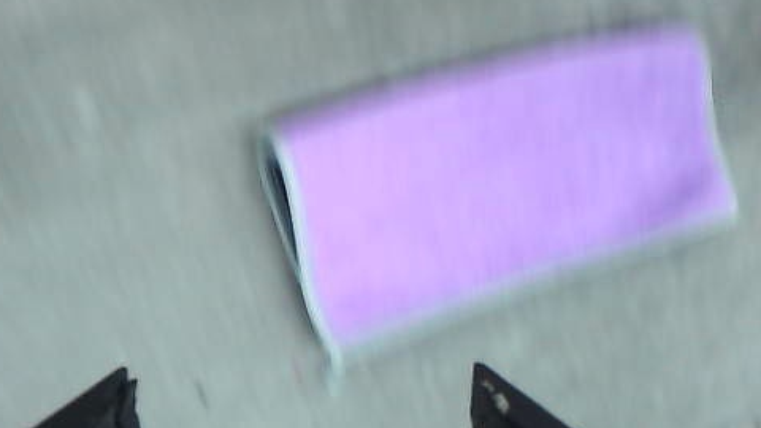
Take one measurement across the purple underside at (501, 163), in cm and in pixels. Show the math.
Real size ≈ 10.9 cm
Edges: (471, 66), (537, 275)
Apparent size = √((537 - 471)² + (275 - 66)²) = 219 px
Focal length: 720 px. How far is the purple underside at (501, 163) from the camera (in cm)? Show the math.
Depth = focal length × real size / apparent size = 720 × 10.9 / 219 = 35.8 cm
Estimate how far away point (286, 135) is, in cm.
31.0
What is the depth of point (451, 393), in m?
0.354
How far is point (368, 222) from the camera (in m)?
0.330
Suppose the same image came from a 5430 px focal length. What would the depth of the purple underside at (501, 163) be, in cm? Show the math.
Depth = focal length × real size / apparent size = 5430 × 10.9 / 219 = 270.3 cm
